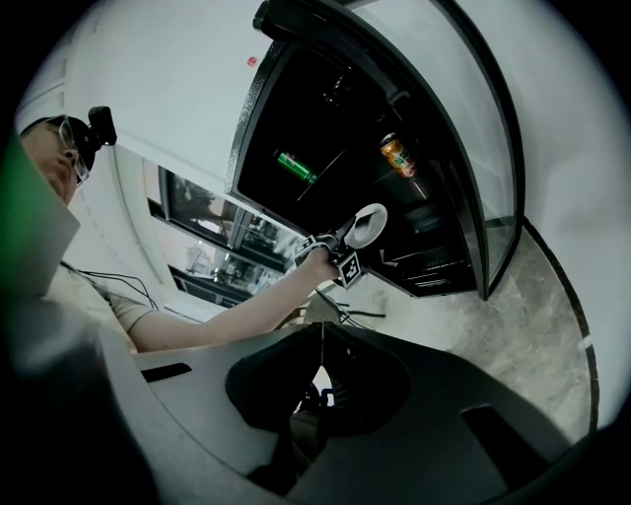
Query: Can you tell how far point (227, 272) is from the camera in metres? No need to be exact.
Result: 2.1
Query: I need to know if point (233, 219) is closer than 0.8 m to the camera. Reply YES or NO.
Result: NO.
Query: Find how much deeper point (224, 236) is than point (379, 218) in this image. Report lengths in metres. No need to be exact.
Result: 1.0
Query: Say the depth of point (365, 305). Report lengths in metres. No need to be exact.
Result: 1.1
